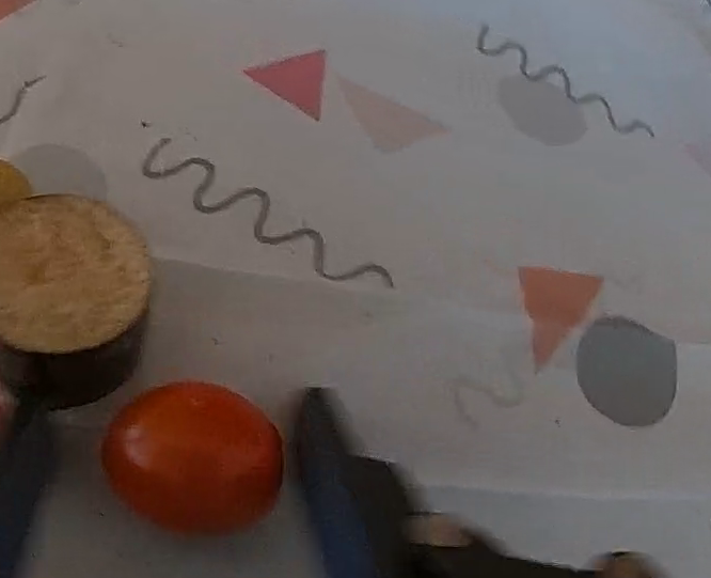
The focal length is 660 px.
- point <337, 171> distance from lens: 16.7 cm
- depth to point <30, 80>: 16.2 cm
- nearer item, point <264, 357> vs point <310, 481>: point <310, 481>
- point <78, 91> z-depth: 16.4 cm
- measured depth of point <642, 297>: 16.5 cm
